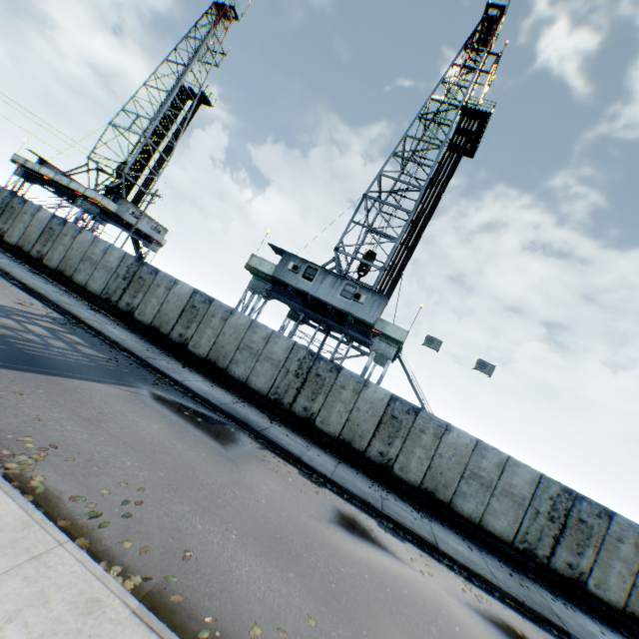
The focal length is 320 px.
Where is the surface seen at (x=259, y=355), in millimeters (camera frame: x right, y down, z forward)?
(-2846, 1717, 15055)

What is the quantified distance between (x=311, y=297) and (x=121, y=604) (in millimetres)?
16359

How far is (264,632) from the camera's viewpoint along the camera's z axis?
14.0 ft

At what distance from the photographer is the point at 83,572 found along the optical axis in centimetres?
361

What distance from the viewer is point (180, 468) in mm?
6973

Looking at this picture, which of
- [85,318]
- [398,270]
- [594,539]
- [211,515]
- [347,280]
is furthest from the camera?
[398,270]

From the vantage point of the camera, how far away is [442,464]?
12.7 meters

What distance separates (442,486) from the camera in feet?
41.3

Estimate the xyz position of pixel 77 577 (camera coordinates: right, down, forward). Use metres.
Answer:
(-2.67, 2.85, 3.52)

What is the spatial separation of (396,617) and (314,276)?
1574 centimetres

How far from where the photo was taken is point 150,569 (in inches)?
169

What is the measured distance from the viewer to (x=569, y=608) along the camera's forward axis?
405 inches

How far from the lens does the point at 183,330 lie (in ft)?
52.6

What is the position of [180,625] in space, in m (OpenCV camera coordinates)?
(-1.66, 3.64, 3.80)

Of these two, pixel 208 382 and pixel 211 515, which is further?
pixel 208 382

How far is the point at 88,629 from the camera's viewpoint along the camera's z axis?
10.2ft

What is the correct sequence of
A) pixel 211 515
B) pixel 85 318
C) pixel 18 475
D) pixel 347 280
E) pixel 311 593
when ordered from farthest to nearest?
pixel 347 280, pixel 85 318, pixel 211 515, pixel 311 593, pixel 18 475

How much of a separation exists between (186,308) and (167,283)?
1.86m

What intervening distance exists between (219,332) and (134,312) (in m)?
5.06

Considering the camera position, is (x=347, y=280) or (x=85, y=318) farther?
(x=347, y=280)

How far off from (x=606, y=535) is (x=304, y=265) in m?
17.6

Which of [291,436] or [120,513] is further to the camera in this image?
[291,436]

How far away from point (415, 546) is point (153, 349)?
12824mm
